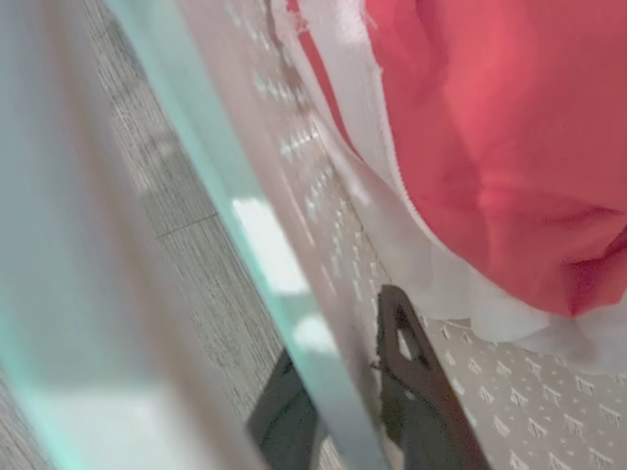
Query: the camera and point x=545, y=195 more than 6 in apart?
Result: no
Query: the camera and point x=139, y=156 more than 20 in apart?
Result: no
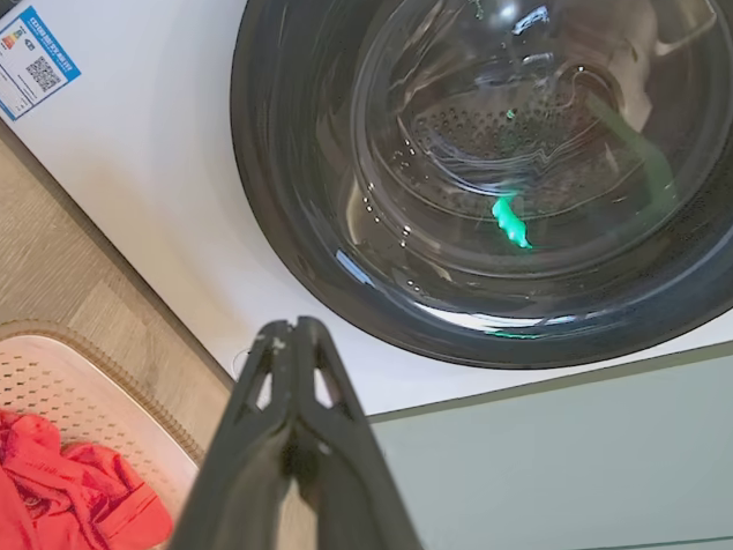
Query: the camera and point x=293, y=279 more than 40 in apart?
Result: no
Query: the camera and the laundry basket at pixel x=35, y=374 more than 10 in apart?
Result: yes
